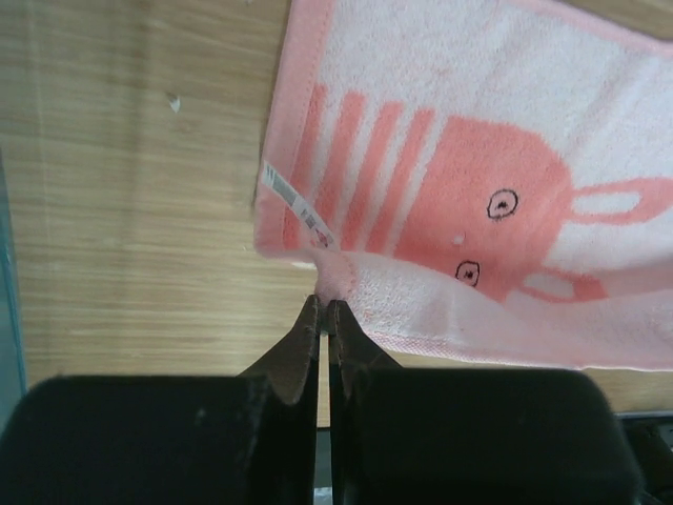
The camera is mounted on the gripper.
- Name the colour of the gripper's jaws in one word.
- Black
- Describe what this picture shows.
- A black gripper pinches the edge of a pink and white towel with a rabbit-like design, which lies on a wooden surface.
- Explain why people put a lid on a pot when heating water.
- A lid keeps heat in, so the water boils sooner.
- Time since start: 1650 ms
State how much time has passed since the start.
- 1650 ms have passed since the start.
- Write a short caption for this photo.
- Gripper holding a towel's corner
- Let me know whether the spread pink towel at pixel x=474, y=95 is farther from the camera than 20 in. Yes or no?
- no
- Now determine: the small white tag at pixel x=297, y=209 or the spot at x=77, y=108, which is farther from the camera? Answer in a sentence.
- That would be the small white tag at pixel x=297, y=209.
